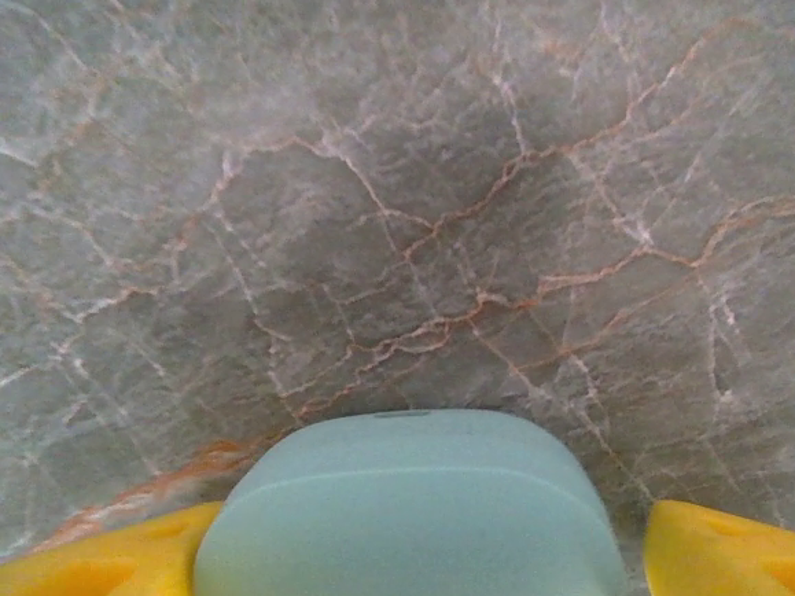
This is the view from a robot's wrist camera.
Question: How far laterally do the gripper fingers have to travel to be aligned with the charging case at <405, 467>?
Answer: 0.2 in to the left

